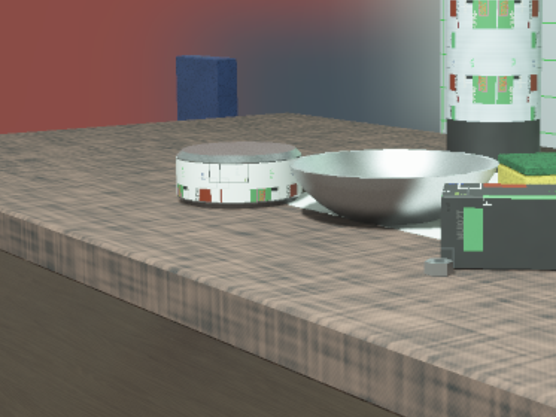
the bowl at pixel [388, 192] / the can at pixel [237, 174] distance:
5 inches
the spot at [535, 390] / the spot at [185, 182] distance:
17 inches
the spot at [515, 265] / the spot at [368, 210] distance:
5 inches
the spot at [509, 79] / the spot at [261, 161] distance:
10 inches
the bowl at pixel [388, 192] distance from viewpoint:
28 inches
the spot at [535, 390] distance to camera:
17 inches
proximity winner the spot at [515, 265] vs the can at pixel [237, 174]:
the spot at [515, 265]
the spot at [509, 79] depth from viewpoint:
37 inches
